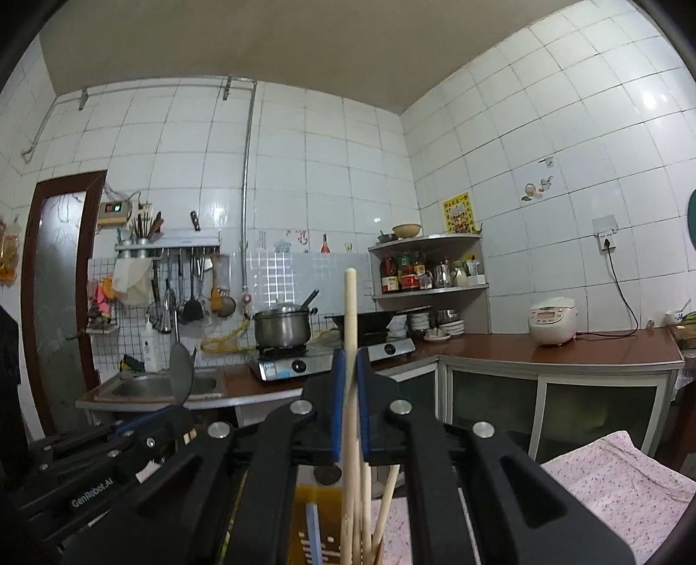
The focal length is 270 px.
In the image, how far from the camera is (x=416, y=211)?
2.05 meters

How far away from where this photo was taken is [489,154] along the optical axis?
1427mm

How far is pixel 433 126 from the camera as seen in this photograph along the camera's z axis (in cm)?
180.7

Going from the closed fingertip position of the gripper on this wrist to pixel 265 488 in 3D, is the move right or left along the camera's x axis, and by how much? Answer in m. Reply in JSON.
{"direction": "left", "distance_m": 0.021}

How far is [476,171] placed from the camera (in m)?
1.54

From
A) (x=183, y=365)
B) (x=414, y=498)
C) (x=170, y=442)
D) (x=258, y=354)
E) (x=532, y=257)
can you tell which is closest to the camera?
(x=414, y=498)

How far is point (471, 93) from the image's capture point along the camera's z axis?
1.43 meters

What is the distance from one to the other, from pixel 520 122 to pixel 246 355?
211.3 cm

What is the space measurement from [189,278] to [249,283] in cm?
32.7

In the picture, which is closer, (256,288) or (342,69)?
(256,288)

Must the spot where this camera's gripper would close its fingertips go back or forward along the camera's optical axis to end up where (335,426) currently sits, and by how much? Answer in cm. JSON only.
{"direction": "back", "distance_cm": 5.4}

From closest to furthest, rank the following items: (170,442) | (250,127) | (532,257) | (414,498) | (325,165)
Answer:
1. (414,498)
2. (170,442)
3. (532,257)
4. (250,127)
5. (325,165)

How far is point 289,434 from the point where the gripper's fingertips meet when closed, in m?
0.06

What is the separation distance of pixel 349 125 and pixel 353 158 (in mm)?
324

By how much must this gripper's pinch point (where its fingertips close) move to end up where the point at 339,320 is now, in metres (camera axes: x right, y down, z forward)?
(-0.046, 0.132, 1.160)

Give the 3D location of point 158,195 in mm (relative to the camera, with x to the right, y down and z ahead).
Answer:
(-1058, -499, 1156)

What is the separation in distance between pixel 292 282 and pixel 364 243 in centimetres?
57.0

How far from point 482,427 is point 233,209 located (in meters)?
1.55

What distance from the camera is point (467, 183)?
1.62 m

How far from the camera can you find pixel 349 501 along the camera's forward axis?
0.09 metres

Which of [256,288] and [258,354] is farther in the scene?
[256,288]

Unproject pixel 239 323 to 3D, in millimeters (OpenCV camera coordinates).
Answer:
(-571, 199, 1316)

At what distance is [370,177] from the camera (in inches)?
73.71

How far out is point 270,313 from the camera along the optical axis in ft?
3.44

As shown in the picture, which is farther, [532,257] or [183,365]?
[532,257]

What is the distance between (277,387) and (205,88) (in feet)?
6.42

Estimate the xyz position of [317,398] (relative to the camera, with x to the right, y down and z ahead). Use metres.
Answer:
(-0.011, 0.040, 0.088)
